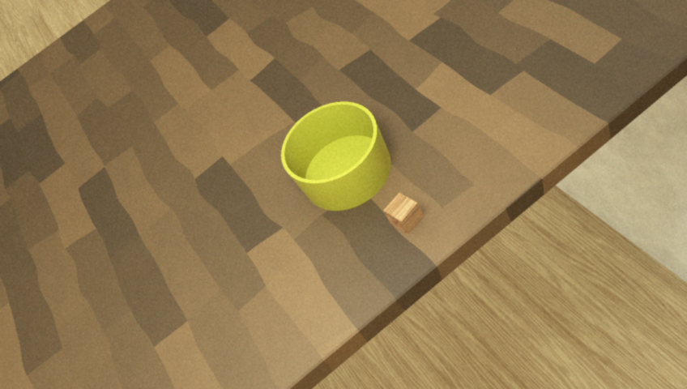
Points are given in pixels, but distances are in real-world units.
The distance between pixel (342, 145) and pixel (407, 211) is 15.1 cm.
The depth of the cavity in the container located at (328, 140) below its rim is 5.2 cm.
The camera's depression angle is 49°.
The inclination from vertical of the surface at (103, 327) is 90°.
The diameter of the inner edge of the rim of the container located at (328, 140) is 10.2 cm.
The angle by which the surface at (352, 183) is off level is 87°.
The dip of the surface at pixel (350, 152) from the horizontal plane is 0°.
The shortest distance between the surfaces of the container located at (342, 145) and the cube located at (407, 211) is 3.9 cm.
